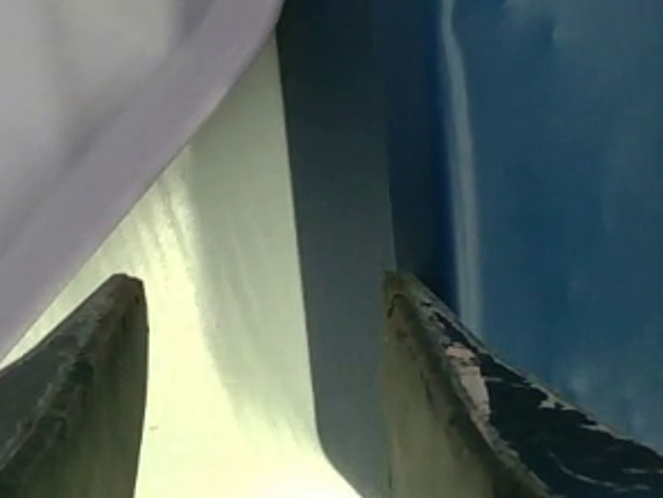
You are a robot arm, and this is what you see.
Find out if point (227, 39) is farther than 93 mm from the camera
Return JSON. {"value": true}
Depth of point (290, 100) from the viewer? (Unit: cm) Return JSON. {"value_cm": 18.7}
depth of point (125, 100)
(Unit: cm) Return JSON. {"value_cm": 17.8}
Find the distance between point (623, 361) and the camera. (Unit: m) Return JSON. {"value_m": 0.162}
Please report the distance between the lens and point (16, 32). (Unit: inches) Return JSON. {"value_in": 6.5}
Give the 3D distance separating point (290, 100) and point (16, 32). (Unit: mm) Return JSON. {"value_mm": 53}
